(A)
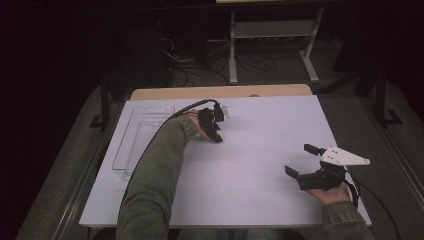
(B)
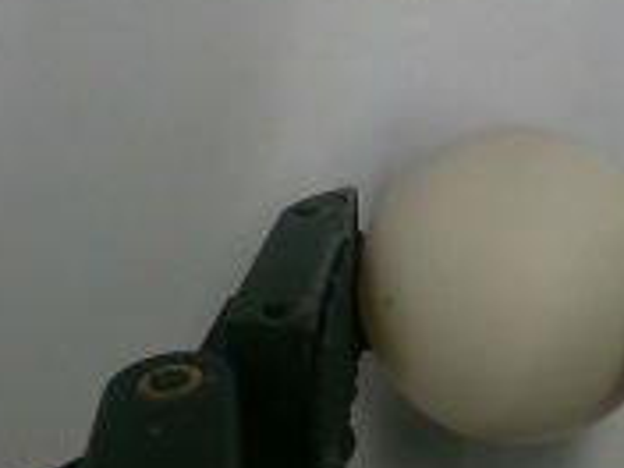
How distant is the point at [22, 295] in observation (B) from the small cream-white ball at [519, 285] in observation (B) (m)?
0.091

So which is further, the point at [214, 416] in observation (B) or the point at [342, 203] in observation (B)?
point at [342, 203] in observation (B)

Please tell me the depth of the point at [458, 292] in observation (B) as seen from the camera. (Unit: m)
0.074

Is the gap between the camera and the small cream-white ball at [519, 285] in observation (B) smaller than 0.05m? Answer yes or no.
No.

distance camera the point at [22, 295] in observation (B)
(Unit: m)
0.134

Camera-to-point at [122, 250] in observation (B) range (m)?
0.131

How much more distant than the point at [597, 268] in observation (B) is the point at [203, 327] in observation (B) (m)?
0.056

